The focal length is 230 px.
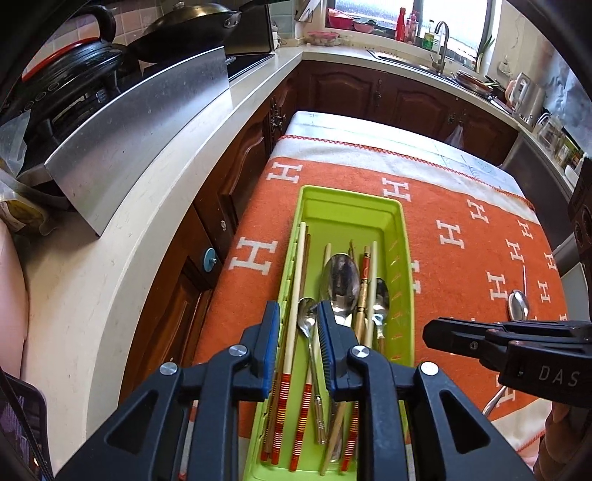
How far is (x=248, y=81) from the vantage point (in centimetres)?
35.5

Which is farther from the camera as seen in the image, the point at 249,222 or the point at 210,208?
the point at 210,208

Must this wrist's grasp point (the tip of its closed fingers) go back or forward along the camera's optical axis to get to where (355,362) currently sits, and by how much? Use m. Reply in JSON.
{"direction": "back", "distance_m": 0.057}

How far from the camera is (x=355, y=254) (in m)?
0.255

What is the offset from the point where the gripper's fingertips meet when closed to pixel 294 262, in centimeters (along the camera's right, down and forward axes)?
(0.0, -2.5, 9.0)

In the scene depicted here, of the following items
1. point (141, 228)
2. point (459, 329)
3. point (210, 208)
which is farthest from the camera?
point (210, 208)

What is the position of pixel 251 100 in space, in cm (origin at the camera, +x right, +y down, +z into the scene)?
(-7.1, -24.9, 31.0)

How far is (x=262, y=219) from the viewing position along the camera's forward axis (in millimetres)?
281

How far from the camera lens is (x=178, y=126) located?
230 millimetres

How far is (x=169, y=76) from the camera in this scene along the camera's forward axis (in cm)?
17.5

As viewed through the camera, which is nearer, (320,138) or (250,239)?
(250,239)

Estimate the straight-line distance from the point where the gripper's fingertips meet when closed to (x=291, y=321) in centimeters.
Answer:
6.9

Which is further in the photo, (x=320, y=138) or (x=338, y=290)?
(x=320, y=138)

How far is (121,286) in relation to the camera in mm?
130

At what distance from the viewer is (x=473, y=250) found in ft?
0.871

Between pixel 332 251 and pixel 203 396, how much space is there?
0.716 feet

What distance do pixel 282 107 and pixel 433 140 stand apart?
0.452m

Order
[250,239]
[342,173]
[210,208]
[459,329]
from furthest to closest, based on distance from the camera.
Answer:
[342,173] → [210,208] → [250,239] → [459,329]

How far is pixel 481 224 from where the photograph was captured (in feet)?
0.966

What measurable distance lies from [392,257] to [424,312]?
0.075m

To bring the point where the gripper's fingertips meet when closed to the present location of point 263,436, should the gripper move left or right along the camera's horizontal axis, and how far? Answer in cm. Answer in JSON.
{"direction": "left", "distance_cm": 2.6}

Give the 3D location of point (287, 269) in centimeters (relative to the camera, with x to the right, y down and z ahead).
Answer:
(-0.6, 1.5, 19.5)

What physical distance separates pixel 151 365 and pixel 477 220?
1.721ft

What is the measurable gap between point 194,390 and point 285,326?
0.447 feet

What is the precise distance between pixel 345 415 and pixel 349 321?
91 mm

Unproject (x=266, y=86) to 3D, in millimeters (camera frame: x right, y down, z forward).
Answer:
(-55, -324, 359)

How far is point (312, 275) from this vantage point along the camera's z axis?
24.0cm
